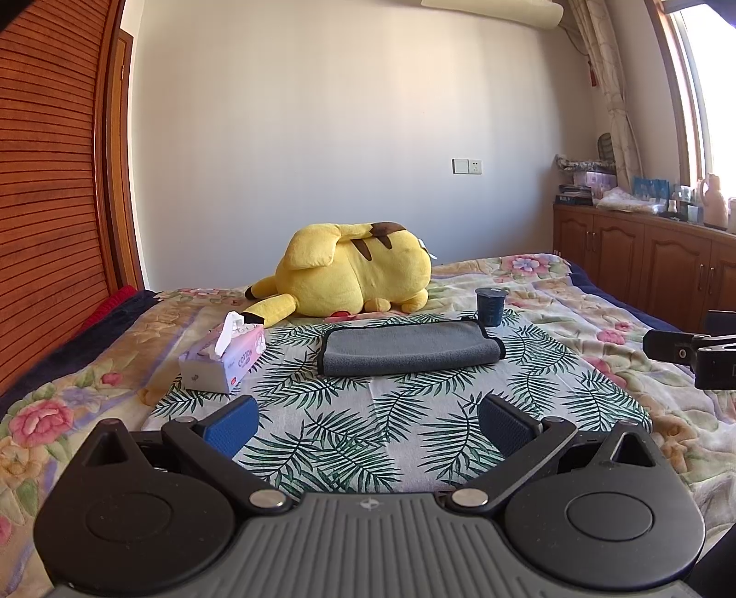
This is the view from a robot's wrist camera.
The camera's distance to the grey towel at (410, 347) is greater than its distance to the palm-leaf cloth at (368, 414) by 14 centimetres.
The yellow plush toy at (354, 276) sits 79 centimetres from the camera.
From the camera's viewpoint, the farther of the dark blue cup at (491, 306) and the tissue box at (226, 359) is the dark blue cup.
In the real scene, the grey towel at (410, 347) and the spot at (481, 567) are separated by 51 centimetres, point to point.
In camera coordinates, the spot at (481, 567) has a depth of 4 centimetres.
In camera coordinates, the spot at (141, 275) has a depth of 164 centimetres.
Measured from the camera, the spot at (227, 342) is 48 centimetres away.
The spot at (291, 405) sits 42 centimetres from the camera.
